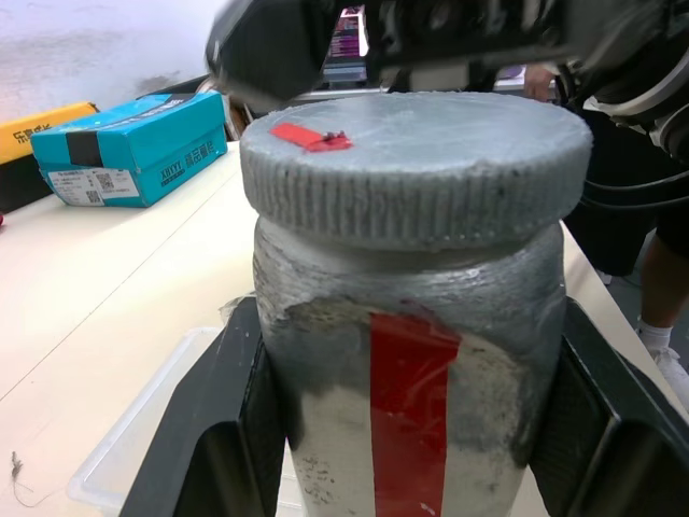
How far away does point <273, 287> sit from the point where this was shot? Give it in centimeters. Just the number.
6.3
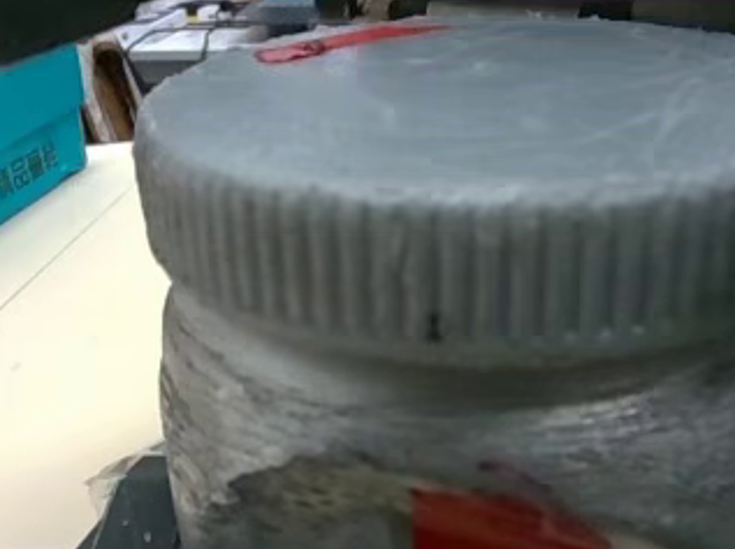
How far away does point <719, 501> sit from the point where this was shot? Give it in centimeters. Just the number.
5.6
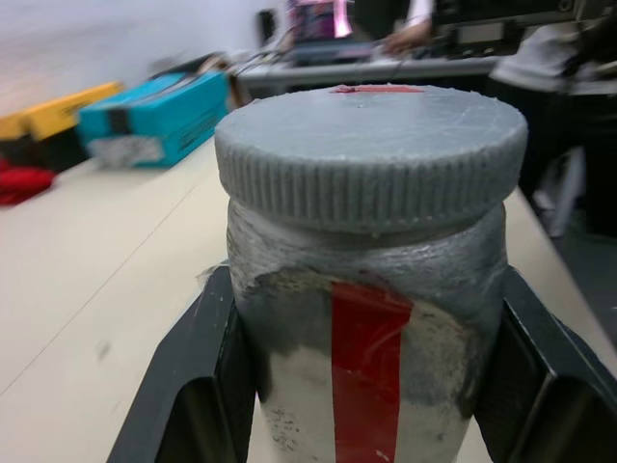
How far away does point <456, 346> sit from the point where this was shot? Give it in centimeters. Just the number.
6.1
